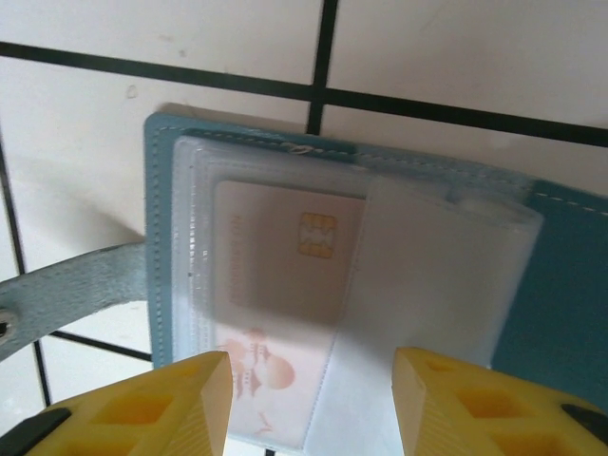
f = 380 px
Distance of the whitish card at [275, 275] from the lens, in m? Its depth is about 0.102 metres.
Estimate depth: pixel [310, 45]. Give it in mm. Looks like 90 millimetres.
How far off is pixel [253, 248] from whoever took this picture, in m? I'd estimate 0.102 metres.
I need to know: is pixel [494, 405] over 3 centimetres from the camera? Yes.
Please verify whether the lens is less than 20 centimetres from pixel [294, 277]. Yes.
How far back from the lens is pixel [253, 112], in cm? 9.9 centimetres or so.
